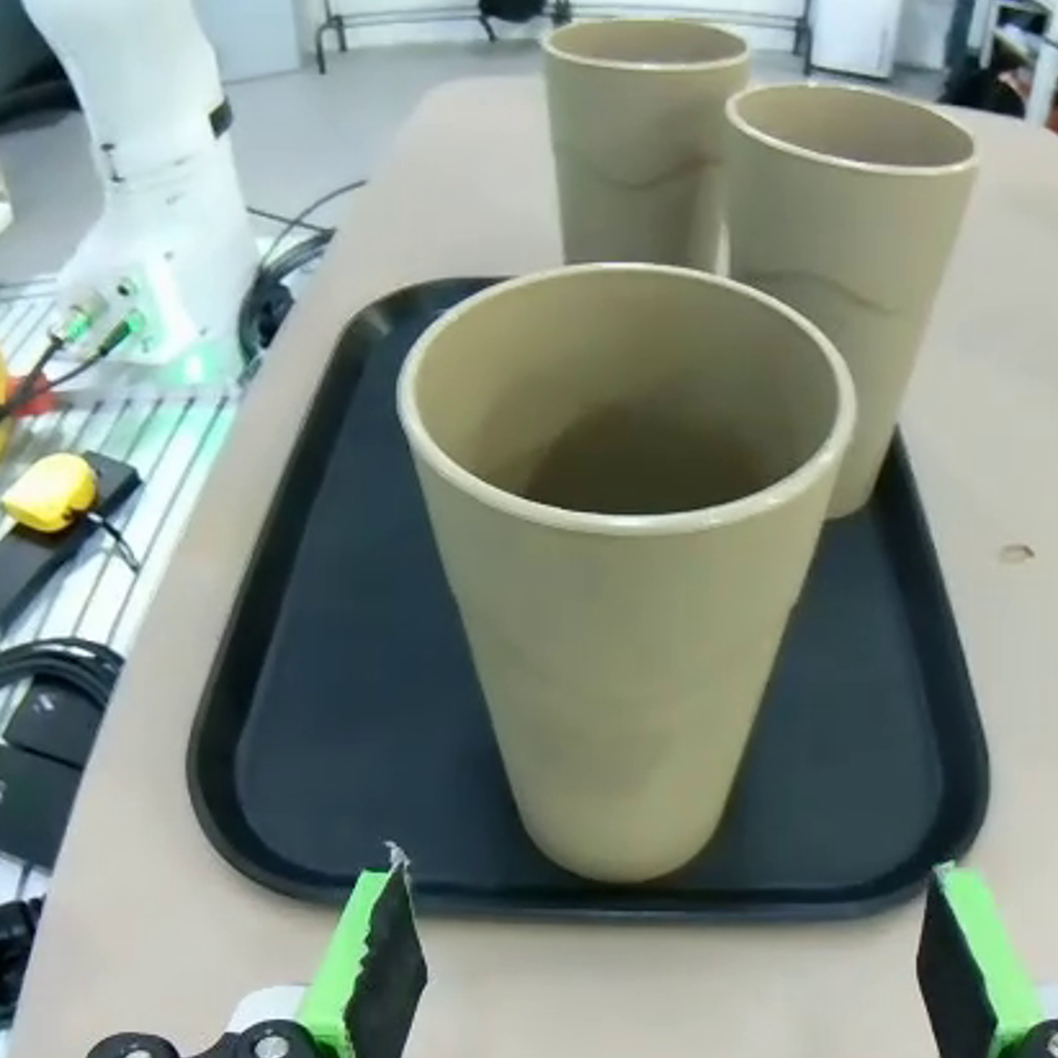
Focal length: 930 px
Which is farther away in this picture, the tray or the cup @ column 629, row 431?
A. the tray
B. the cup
A
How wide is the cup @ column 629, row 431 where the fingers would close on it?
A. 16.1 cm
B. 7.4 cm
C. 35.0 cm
B
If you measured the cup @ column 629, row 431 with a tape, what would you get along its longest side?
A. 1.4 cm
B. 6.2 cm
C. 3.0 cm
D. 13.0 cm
D
